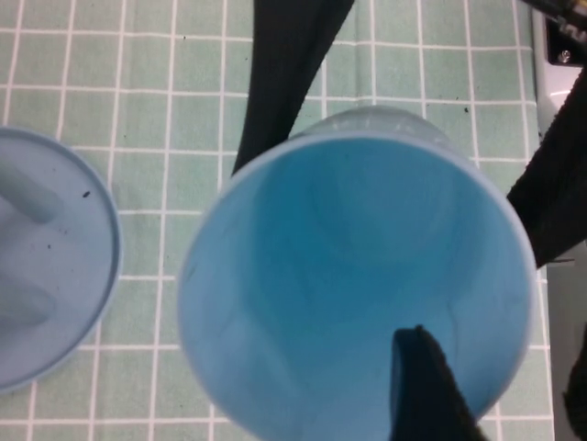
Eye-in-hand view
Point (99, 102) is how far from the camera?
=> 41.7 centimeters
Which is farther out, point (163, 397) or point (360, 79)?
=> Point (360, 79)
i need the depth for point (138, 314)
=> 38.1 centimeters
How far is point (245, 47) from me, looking through this camera?
=> 43.8 centimeters
